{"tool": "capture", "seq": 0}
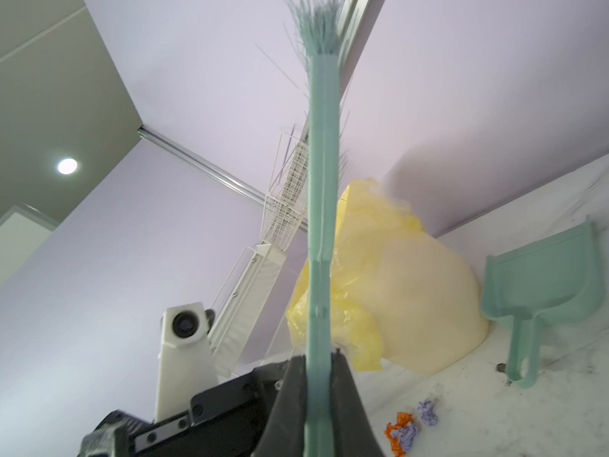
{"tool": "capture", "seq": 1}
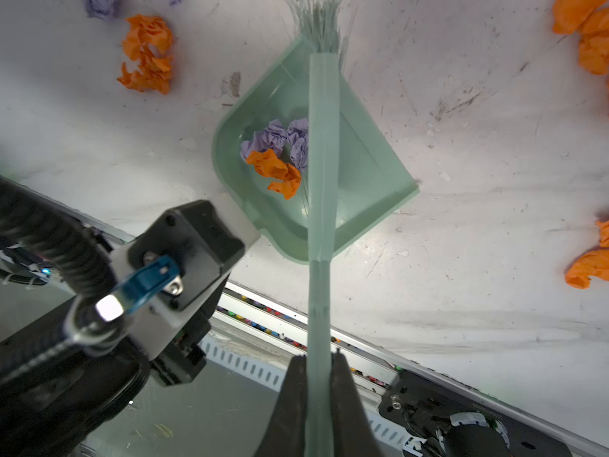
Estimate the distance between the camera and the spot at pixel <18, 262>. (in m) 0.375 m
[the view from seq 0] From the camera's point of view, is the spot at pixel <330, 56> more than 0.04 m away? yes
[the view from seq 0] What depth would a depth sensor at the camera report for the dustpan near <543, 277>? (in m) 0.331 m
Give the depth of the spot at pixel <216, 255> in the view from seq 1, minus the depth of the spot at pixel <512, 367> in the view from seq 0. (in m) -0.179 m
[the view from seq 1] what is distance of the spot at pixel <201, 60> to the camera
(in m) 0.218 m
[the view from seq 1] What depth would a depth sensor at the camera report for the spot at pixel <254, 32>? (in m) 0.200 m
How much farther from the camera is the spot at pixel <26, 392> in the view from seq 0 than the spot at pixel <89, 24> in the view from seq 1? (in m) 0.449 m
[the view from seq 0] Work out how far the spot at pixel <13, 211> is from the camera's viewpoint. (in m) 0.910 m
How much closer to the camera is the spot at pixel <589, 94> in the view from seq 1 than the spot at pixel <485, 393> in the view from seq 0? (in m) 0.172 m
